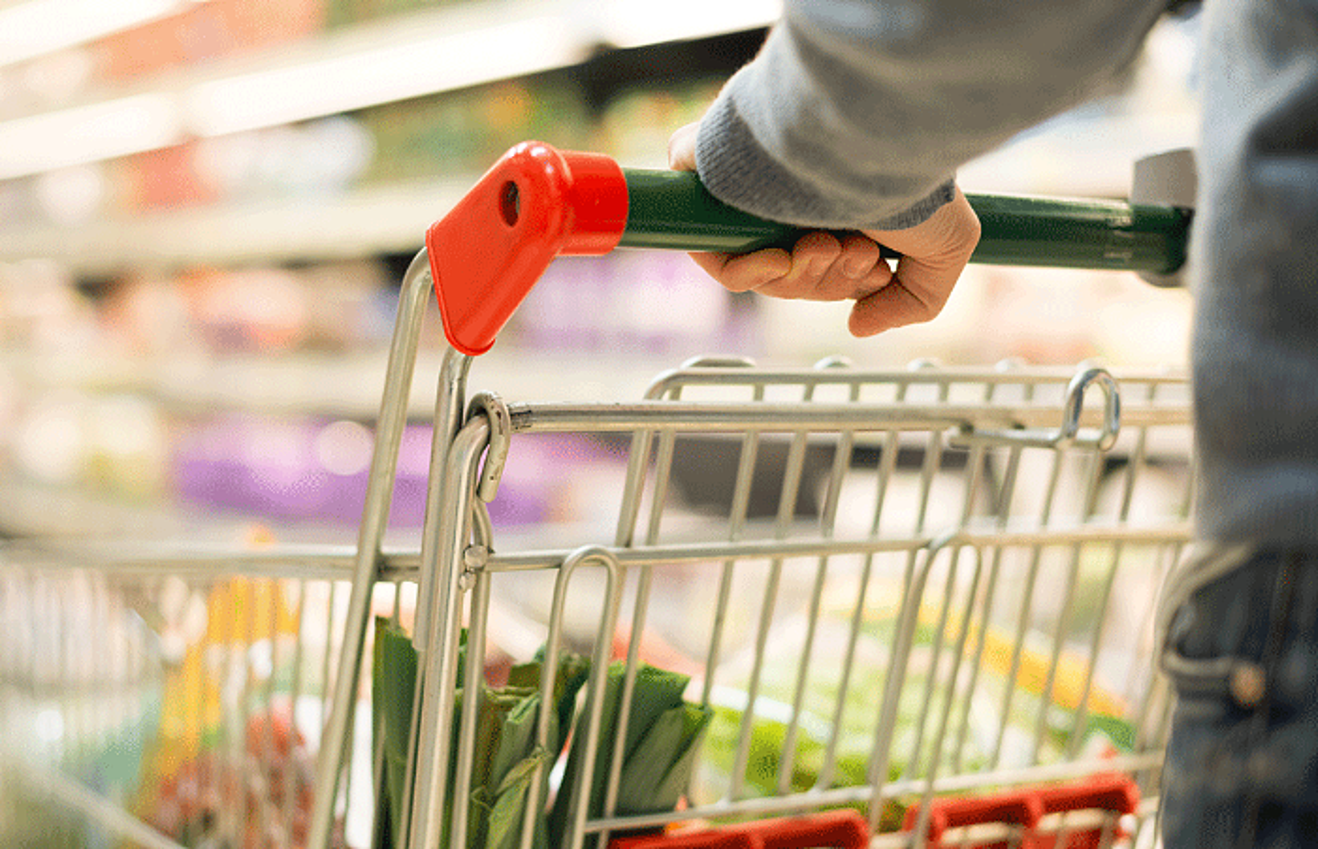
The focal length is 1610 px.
the shopping cart handle at (697, 221) camera distance ... 0.610 metres.
the green metal bar at (998, 215) camera distance ... 0.683 metres.
the red handle grip at (520, 234) camera distance ... 0.589 metres.
